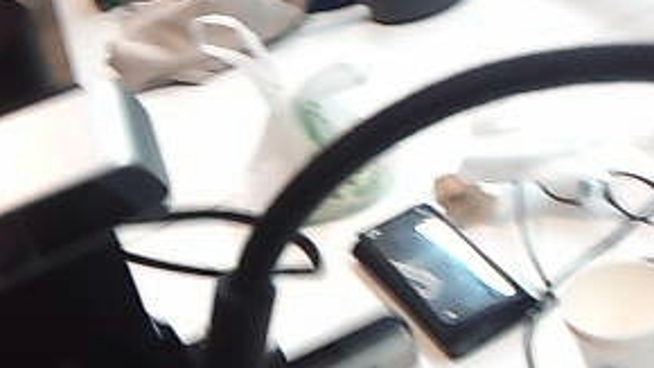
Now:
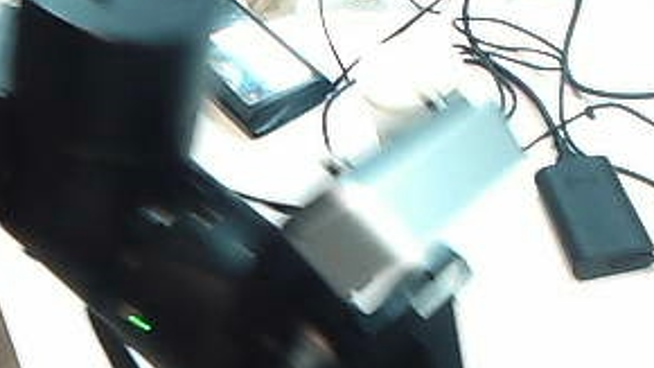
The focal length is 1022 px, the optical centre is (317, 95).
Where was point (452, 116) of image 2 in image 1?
moved
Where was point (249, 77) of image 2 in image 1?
[447, 292]
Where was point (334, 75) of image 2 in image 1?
[539, 292]
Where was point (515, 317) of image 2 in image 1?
out of view
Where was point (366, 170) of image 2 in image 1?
moved
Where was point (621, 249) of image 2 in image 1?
out of view
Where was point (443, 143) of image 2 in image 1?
moved
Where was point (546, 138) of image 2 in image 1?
out of view
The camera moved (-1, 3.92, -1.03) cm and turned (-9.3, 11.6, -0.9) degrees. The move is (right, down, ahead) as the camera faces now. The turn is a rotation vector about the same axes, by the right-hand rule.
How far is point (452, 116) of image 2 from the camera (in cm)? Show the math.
Match in image 1: it moved, so can't triangulate
Depth by eye ≈ 24.5 cm
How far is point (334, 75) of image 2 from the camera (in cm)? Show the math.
Match in image 1: (539, 292)
Lens distortion: small
With the camera's turn undone = (539, 292) rotated by (9.3, -11.6, 0.9) degrees = (325, 122)
Parallax in y = 122 - 75 = 47 px
Pixels from centre = 122 - 95 = 27 px
Depth = (focal length · move down - pixels from centre · move ahead) / parallax = (1022 · 3.92 - 27 · (-1.03)) / 47 = (4006.24 - (-27.81)) / 47 = 4034.05 / 47 = 85.8 cm
